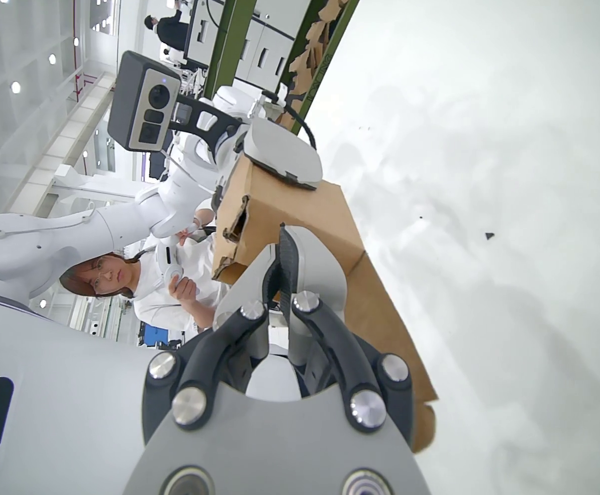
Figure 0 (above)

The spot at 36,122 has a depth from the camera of 3595mm.
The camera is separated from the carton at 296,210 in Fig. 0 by 139mm.
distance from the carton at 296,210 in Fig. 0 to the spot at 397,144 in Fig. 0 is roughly 277mm
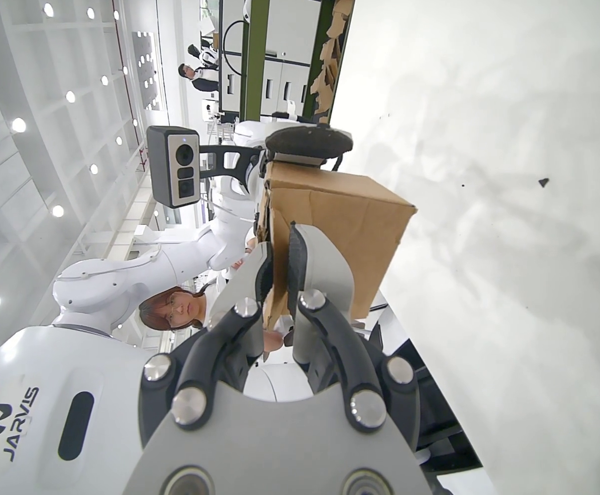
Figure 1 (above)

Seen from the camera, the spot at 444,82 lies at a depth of 274mm.
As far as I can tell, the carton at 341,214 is 133mm from the camera.
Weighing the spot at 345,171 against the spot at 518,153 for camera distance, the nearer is the spot at 518,153.
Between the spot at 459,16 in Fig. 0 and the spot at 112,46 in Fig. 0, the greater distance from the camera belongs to the spot at 112,46 in Fig. 0.
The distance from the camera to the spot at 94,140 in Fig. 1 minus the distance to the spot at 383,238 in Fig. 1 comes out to 4142mm.
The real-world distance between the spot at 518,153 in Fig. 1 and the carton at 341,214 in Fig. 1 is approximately 207mm.
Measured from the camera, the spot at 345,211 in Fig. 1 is 132mm away.
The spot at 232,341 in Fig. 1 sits 74mm from the camera.
